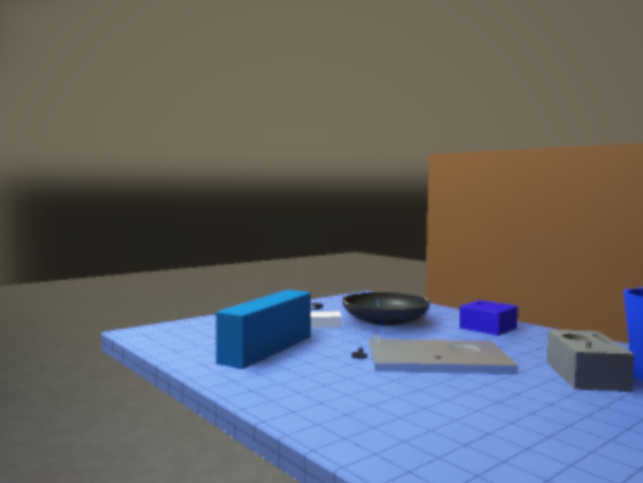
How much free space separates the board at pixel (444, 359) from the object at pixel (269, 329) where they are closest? 9 centimeters.
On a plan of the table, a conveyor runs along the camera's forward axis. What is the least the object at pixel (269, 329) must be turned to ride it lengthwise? 27°.
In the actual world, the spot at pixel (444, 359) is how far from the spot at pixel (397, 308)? 29 centimeters.
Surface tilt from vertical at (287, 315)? 0°.
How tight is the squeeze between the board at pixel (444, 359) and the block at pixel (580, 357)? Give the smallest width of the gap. 5 centimeters.
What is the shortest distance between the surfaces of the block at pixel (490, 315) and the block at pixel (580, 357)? 13 centimeters.
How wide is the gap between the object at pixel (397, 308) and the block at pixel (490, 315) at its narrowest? 5 centimeters.
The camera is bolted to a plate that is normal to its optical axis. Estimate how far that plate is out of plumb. 6°.
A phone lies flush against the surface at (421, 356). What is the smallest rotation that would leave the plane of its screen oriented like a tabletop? 1°.
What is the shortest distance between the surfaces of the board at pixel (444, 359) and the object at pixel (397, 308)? 8 centimeters.
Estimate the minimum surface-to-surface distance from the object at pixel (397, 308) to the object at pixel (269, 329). 9 centimeters.
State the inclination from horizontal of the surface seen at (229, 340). 90°.
